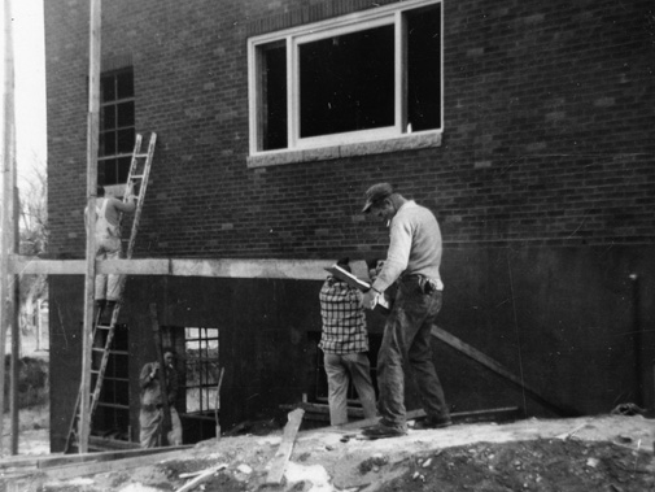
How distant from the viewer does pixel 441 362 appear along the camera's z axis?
273 inches

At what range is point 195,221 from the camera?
8746 mm

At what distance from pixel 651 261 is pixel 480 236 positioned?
1541 millimetres

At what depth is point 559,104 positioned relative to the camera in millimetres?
6336

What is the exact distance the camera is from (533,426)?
5.51 m

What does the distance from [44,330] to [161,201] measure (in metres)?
26.0

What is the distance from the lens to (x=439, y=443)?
505 cm

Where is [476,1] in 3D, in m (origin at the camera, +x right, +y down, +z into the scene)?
(1.50, -2.46, 6.79)

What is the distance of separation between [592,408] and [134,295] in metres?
6.37

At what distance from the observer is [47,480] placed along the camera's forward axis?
5566 mm

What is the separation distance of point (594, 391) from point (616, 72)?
290 cm

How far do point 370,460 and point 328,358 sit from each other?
178cm

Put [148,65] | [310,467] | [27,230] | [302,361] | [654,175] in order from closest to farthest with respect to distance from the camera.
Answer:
[310,467] → [654,175] → [302,361] → [148,65] → [27,230]

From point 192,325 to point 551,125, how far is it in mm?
5214

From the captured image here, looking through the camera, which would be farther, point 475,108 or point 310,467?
point 475,108

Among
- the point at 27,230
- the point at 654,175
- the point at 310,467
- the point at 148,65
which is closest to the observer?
the point at 310,467

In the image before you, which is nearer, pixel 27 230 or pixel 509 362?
pixel 509 362

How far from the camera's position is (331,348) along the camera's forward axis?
6465 mm

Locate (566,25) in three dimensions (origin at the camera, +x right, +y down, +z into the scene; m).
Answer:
(2.23, -2.06, 6.33)

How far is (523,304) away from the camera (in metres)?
6.44

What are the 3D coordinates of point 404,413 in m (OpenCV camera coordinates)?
(0.65, 1.42, 5.56)

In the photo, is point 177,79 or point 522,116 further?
point 177,79

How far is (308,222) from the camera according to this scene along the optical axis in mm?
7773
